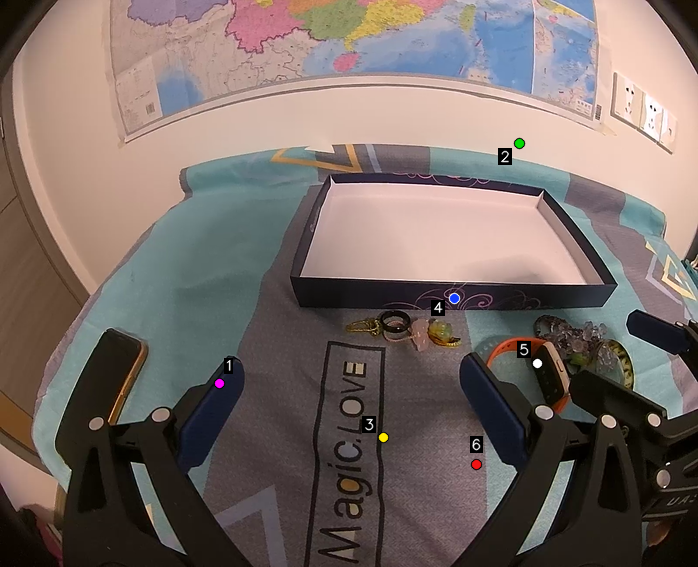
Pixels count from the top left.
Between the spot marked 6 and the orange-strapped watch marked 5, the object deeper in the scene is the orange-strapped watch marked 5.
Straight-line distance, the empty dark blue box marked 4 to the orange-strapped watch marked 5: 8.0 cm.
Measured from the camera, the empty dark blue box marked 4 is 18.5 cm away.
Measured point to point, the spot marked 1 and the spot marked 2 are 46.2 cm apart.
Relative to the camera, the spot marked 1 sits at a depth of 8.5 cm.
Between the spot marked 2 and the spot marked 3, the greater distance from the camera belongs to the spot marked 2.
